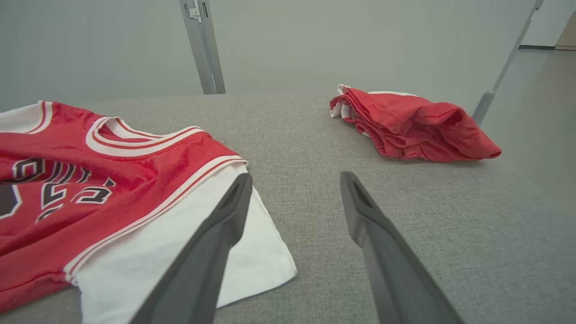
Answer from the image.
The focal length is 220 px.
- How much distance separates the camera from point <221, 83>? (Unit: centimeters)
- 67.3cm or so.
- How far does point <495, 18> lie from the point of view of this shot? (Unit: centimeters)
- Somewhere near 62.3cm.
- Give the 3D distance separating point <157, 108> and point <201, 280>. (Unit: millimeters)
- My estimate is 371mm.
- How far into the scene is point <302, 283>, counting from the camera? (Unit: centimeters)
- Its depth is about 15.9cm.
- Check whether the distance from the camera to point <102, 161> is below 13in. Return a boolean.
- True
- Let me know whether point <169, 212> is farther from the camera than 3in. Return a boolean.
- True
